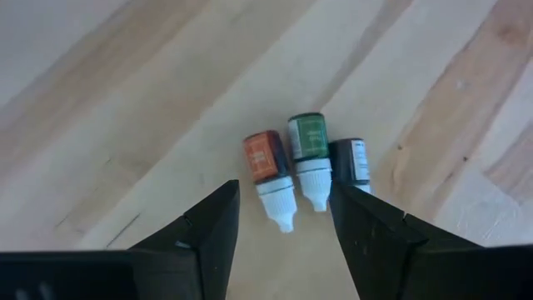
Relative to the gripper, the orange label at (260, 155) is on the left.
Decreasing the gripper's distance from the white cap at (313, 170) requires a lateral move to the right.
